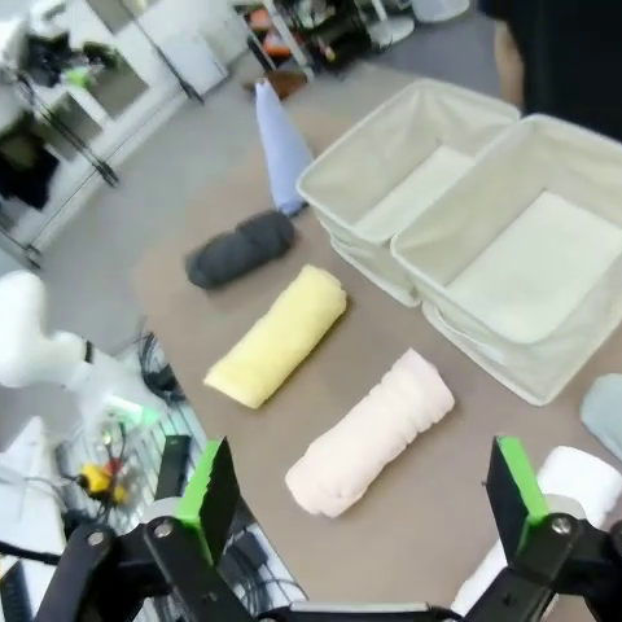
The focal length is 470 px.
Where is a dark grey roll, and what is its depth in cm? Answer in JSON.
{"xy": [263, 239], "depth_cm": 77.4}
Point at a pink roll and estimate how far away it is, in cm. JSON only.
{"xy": [338, 467], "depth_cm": 49.2}
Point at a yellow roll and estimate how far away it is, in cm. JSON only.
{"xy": [301, 316], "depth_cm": 64.0}
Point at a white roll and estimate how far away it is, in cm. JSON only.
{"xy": [579, 485], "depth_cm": 37.8}
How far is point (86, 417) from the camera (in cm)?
91.2
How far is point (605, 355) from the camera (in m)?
0.496
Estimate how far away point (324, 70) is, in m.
2.987
